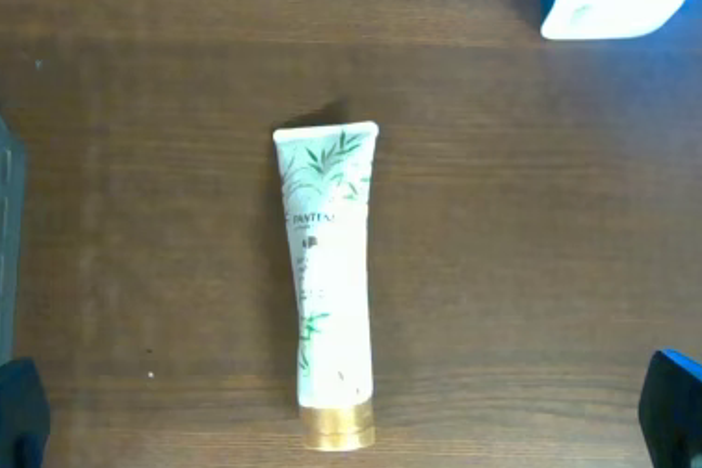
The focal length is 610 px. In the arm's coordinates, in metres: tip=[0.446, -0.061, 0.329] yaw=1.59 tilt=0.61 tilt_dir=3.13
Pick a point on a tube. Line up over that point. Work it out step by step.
Tube: at (324, 155)
Spot straight below the gripper: (337, 296)
Gap right in the image ~ -0.010 m
Gap up in the image ~ 0.094 m
Image right, in the arm's axes = (cos(yaw), sin(yaw)) = (cos(1.59), sin(1.59)) = (-0.019, 1.000)
Image up, in the arm's axes = (-sin(yaw), cos(yaw)) = (-1.000, -0.019)
Move = gap right * image right + gap up * image up = -0.010 * (-0.019, 1.000) + 0.094 * (-1.000, -0.019) = (-0.094, -0.012) m
New position = tip + move = (0.446, -0.061) + (-0.094, -0.012) = (0.352, -0.073) m
Distance to move = sqrt((-0.094)**2 + (-0.012)**2) = 0.095 m
Already lined up (within 0.02 m)? 0.095 >= 0.02, so no
